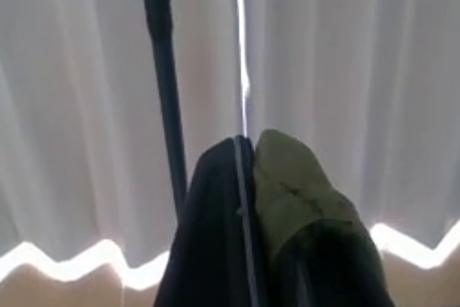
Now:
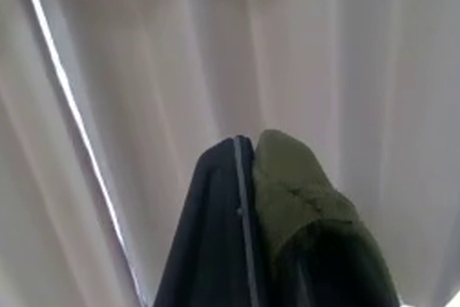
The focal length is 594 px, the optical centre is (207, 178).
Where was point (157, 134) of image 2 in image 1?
[310, 12]
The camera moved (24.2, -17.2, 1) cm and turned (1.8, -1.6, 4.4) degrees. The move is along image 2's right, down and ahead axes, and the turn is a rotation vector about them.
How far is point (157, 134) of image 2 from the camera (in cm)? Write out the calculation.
Match in image 1: (310, 12)
Lens distortion: small
Corrected for the turn = (310, 12) rotated by (-1.8, 1.6, -4.4) degrees = (314, 23)
Parallax in x = 314 − 157 = 157 px
Pixels from centre = 314 − 207 = 107 px
Depth = (focal length × move right − pixels from centre × move ahead) ÷ parallax = (594 × 24.2 − 107 × 1) ÷ 157 = (14374.8 − 107) ÷ 157 = 14267.8 ÷ 157 = 90.9 cm
